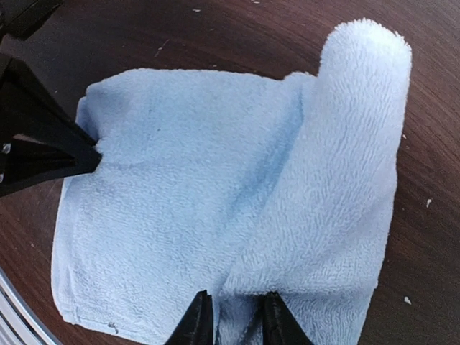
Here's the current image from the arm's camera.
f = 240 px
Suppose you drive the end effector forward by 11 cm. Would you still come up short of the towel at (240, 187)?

no

